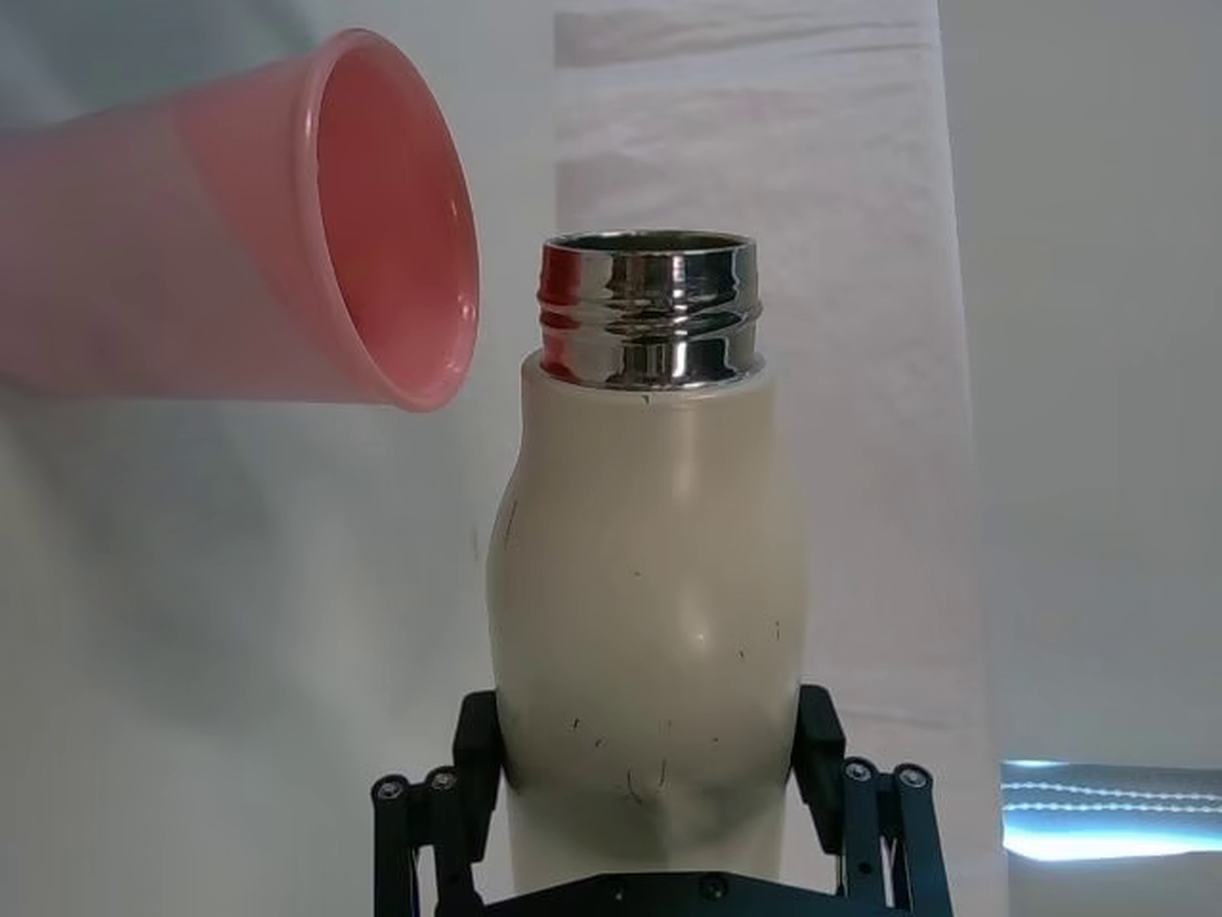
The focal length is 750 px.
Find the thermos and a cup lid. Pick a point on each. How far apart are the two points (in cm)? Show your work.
Thermos: at (646, 612), depth: about 13.0 cm
Cup lid: at (289, 241), depth: about 11.2 cm
Offset across the image: about 8.0 cm
Depth offset = 13.0 - 11.2 = 1.8 cm
Distance = sqrt(offset across the image^2 + depth offset^2) = sqrt(8.0^2 + 1.8^2) = 8.2 cm
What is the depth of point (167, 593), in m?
0.188
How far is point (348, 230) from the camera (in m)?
0.167
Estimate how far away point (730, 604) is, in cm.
13.2
